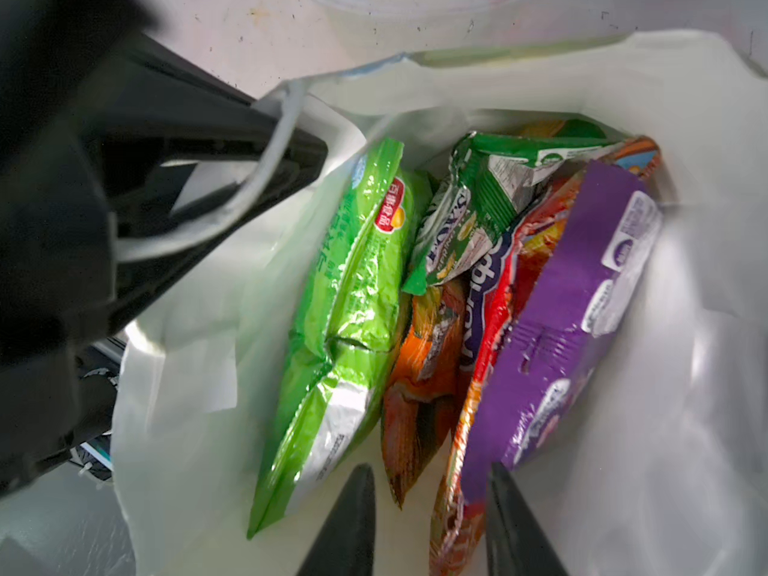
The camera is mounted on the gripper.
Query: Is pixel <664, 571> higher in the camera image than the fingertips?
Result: no
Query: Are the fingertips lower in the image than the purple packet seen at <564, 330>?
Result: yes
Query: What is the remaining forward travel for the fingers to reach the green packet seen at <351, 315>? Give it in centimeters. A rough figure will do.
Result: 8
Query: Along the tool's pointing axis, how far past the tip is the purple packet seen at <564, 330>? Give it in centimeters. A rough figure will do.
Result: 6
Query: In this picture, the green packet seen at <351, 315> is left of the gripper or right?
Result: left
